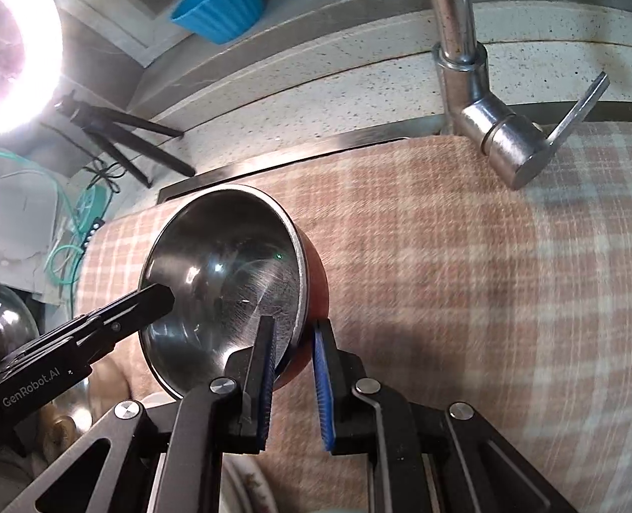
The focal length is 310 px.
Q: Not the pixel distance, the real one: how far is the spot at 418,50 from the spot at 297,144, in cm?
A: roughly 17.5 centimeters
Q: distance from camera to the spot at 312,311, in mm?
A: roughly 118 millimeters
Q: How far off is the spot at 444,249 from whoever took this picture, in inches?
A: roughly 7.6 inches
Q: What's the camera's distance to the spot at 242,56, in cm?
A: roughly 30.3 centimeters
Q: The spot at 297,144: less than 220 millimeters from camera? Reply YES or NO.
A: NO
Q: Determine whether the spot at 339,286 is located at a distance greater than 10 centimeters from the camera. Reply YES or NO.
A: YES
